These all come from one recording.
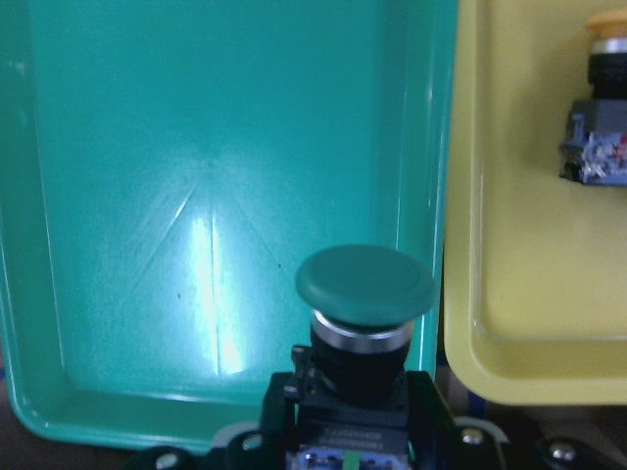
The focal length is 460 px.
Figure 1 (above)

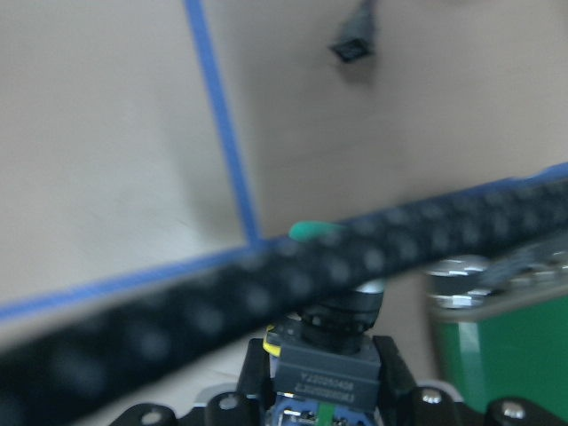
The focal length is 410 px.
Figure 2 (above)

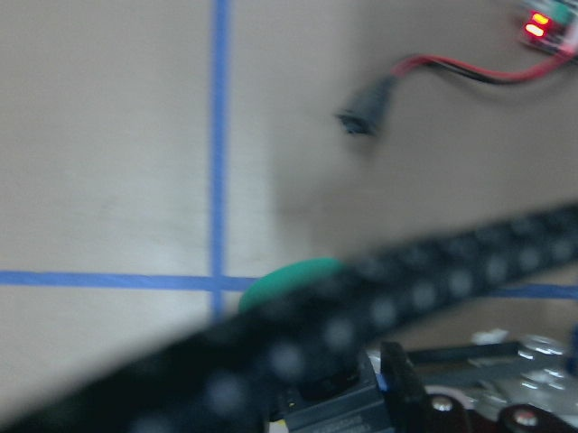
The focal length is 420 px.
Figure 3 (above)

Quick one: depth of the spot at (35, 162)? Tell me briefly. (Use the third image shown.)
10.3 inches from the camera.
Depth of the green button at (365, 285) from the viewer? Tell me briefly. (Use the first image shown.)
Maybe 5.2 inches.
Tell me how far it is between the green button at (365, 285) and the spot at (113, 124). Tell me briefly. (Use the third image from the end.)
I'd say 7.6 inches.
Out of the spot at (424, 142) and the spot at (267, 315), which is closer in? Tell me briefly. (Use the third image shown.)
Looks like the spot at (267, 315).
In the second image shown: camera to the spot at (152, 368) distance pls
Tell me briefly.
I'd estimate 4.0 inches.
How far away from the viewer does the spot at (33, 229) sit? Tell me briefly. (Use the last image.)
Close to 10.5 inches.
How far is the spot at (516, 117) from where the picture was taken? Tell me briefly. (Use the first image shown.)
The spot at (516, 117) sits about 9.2 inches away.
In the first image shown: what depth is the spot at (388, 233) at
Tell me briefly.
Approximately 9.8 inches.
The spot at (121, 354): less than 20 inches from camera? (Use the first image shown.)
yep
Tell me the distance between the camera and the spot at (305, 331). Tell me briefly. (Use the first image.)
Around 10.6 inches.
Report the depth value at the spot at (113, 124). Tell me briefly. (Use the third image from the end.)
About 10.0 inches.
